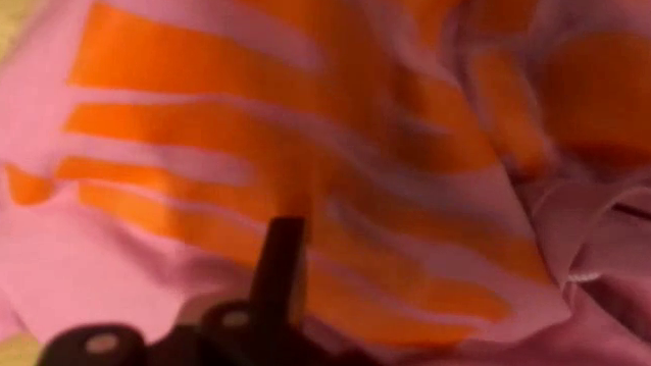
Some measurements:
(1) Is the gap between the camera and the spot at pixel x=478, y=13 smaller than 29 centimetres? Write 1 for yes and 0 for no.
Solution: 1
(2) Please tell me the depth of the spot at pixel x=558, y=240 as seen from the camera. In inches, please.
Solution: That's 6.5 inches.
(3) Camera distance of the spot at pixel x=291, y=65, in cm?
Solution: That's 14.8 centimetres.
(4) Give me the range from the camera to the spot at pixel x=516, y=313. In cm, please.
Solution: It's about 17.3 centimetres away.
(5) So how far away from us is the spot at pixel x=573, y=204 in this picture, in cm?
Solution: Depth: 16.7 centimetres.
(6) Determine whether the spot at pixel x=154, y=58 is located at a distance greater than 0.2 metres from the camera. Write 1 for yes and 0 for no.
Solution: 0
